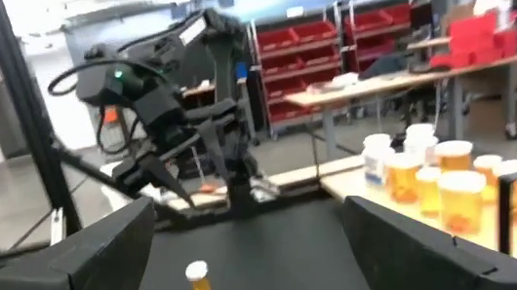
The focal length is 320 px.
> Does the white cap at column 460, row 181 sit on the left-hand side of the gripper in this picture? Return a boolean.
false
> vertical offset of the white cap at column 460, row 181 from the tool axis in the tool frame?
11.0 centimetres down
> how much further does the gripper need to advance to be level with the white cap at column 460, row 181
~25.1 centimetres
